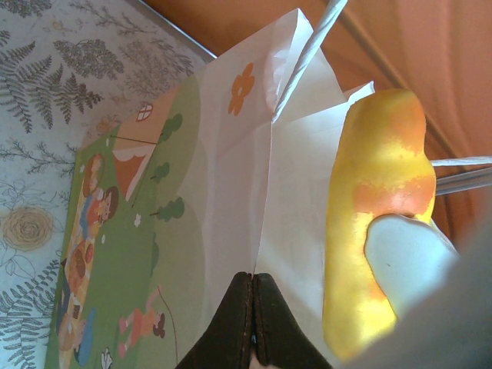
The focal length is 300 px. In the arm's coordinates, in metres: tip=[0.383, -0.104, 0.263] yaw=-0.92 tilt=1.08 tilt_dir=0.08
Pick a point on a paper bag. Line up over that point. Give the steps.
Paper bag: pixel (166, 211)
Spot straight below the gripper: (55, 296)
Gap right in the image ~ 0.012 m
Gap up in the image ~ 0.045 m
Image right, in the arm's axes = (cos(yaw), sin(yaw)) = (cos(-0.92), sin(-0.92)) = (0.606, -0.796)
Image up, in the arm's axes = (-sin(yaw), cos(yaw)) = (0.796, 0.606)
Move = gap right * image right + gap up * image up = 0.012 * (0.606, -0.796) + 0.045 * (0.796, 0.606) = (0.043, 0.018) m
Goal = tip + move = (0.383, -0.104) + (0.043, 0.018) = (0.426, -0.086) m
Length of the move = sqrt(0.043**2 + 0.018**2) = 0.047 m
Lined up to begin with (within 0.02 m)? 0.047 >= 0.02, so no
